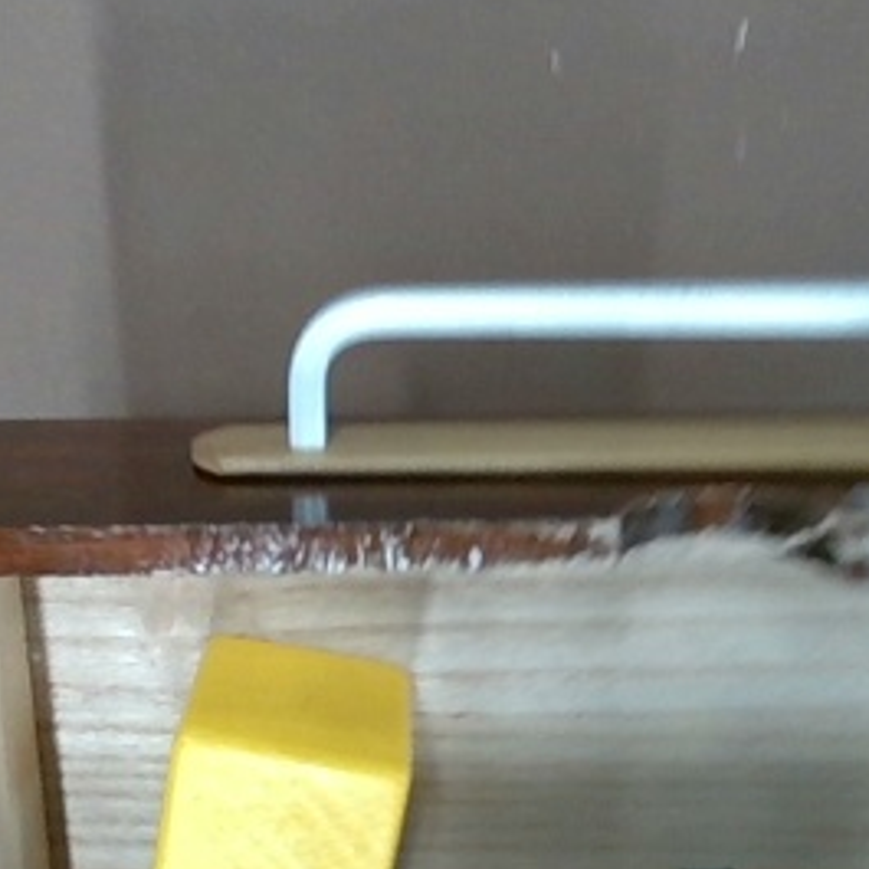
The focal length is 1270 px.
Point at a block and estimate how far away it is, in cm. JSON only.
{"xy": [283, 801], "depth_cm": 26.0}
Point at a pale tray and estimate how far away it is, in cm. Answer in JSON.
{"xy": [808, 729], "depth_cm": 30.5}
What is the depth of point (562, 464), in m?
0.246
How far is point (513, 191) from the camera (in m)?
0.381
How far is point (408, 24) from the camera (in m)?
0.367
